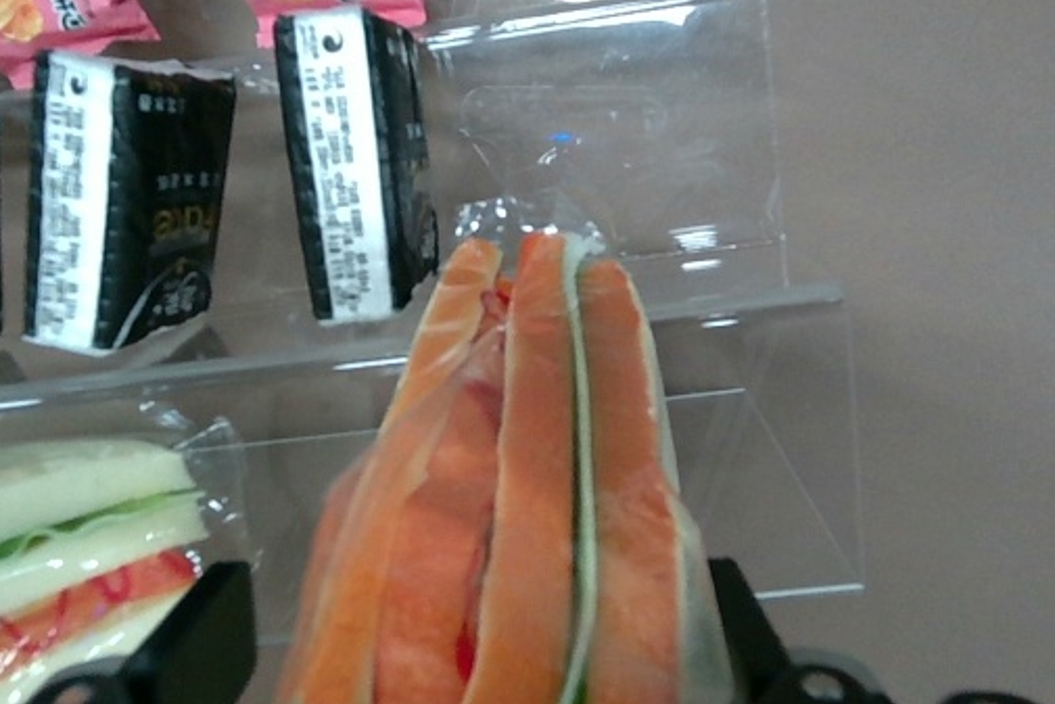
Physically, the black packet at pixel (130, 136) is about 0.073 m in length.
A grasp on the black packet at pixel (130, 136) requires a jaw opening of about 0.050 m.
